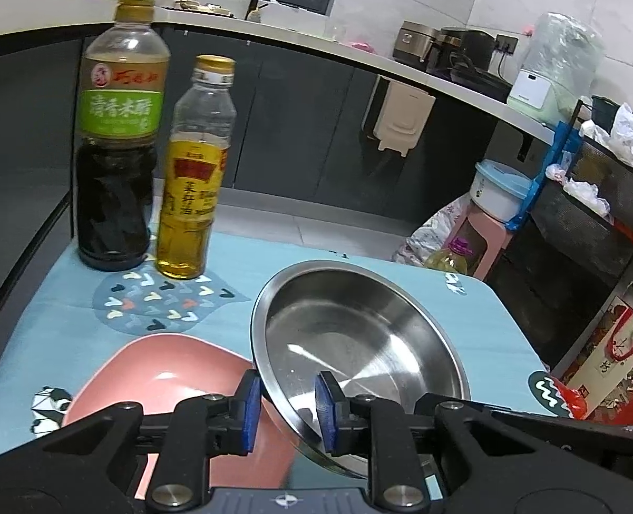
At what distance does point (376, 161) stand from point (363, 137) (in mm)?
121

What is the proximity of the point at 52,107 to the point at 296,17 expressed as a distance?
4.944ft

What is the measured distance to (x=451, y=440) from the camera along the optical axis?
0.078m

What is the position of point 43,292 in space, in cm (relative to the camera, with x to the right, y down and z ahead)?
(-24.3, 2.8, 29.2)

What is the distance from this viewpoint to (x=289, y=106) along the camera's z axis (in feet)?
4.469

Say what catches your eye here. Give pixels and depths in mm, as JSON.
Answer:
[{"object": "pink plate", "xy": [160, 377], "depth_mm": 253}, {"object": "shallow steel bowl", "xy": [364, 335], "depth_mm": 215}, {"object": "dark vinegar bottle", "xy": [118, 157], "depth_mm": 292}, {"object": "yellow oil bottle", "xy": [191, 188], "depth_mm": 318}, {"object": "red gift bag", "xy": [617, 367], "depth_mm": 780}, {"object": "round patterned mat", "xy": [160, 299], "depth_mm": 336}]

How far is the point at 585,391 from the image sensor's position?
0.846 m

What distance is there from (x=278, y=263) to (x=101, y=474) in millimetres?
384

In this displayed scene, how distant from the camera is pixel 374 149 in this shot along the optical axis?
1514 mm

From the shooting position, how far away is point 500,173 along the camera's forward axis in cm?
109.9

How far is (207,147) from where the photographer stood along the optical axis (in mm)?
304

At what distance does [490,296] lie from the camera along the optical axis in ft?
1.763

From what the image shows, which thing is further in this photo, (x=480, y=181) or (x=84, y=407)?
(x=480, y=181)

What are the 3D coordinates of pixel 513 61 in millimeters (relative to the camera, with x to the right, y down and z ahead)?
(868, -862, 1423)

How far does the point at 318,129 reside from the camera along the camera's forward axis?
1.433m

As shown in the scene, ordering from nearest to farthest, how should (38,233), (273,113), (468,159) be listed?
(38,233) < (273,113) < (468,159)

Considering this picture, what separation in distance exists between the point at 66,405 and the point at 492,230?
1164 mm

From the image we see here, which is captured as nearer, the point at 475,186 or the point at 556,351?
the point at 556,351
